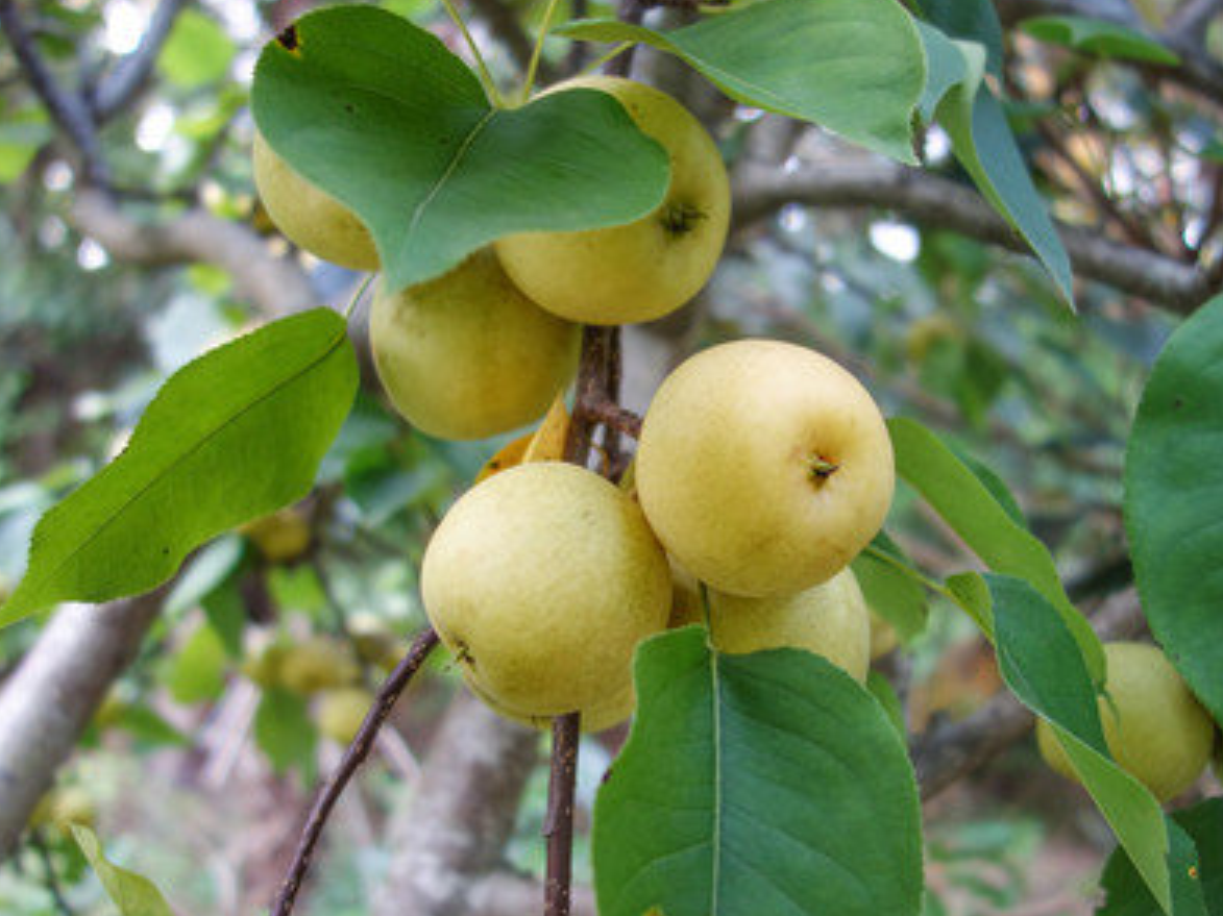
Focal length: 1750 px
The span of the yellow pear at (764, 467) from edge to edge is 4.6 centimeters.
The distance from the camera to the yellow pear at (764, 467) is 30.3 centimeters.
